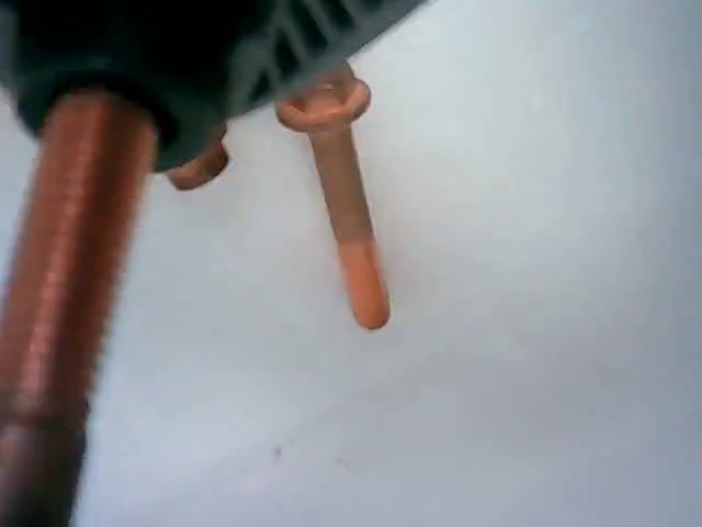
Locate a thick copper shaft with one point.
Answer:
(66, 298)

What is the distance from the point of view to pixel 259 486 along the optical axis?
8.38 inches

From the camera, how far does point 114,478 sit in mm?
215

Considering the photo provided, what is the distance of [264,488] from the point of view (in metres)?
0.213
